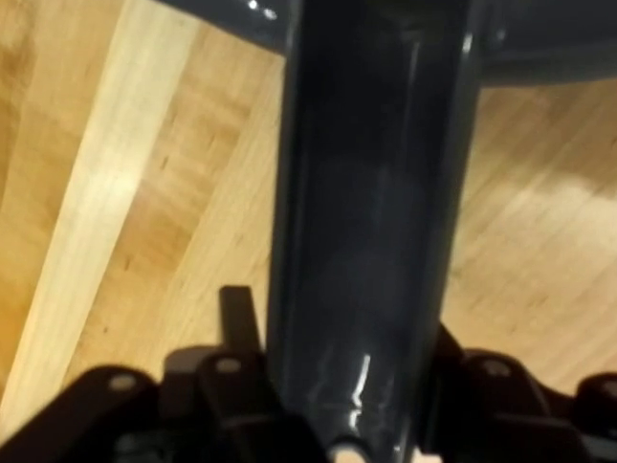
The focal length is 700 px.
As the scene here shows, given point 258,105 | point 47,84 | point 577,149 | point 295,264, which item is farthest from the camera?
point 47,84

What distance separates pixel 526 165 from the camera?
0.639 ft

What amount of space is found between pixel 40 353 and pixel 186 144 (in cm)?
13.3

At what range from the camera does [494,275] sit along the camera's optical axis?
210 mm

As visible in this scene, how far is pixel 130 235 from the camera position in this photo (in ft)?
0.831

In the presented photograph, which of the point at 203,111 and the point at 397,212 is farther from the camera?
the point at 203,111

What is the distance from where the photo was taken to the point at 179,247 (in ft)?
0.810

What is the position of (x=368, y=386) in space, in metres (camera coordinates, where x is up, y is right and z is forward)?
(-0.033, 0.013, 0.153)

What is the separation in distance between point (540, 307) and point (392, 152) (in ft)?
0.286

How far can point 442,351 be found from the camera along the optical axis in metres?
0.145

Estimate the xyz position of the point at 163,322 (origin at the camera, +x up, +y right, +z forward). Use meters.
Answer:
(-0.035, -0.056, 0.264)

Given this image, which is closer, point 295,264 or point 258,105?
point 295,264

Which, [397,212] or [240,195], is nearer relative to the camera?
[397,212]

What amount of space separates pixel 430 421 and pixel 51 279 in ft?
0.614

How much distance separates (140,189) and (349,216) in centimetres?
11.8

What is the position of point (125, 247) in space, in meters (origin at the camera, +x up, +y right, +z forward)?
(-0.006, -0.068, 0.257)

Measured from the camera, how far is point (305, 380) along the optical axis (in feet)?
0.504

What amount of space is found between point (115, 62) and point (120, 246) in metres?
0.069

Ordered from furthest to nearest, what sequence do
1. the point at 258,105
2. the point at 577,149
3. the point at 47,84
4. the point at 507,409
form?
the point at 47,84, the point at 258,105, the point at 577,149, the point at 507,409

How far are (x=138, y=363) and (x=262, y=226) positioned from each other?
9.1 centimetres

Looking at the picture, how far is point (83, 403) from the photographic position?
0.106 m

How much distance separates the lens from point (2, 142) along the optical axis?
0.259 metres

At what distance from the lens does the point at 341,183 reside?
0.146 metres
